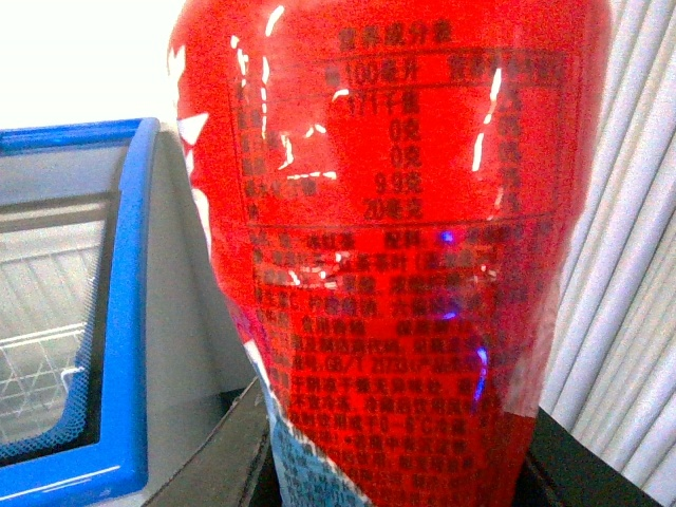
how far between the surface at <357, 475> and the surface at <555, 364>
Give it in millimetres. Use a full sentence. As the crow flies, the surface at <357, 475> to the surface at <555, 364> is 558 millimetres.
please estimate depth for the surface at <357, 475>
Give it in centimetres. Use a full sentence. Along the camera's viewing axis, the surface at <357, 475> is 6.2 centimetres out.
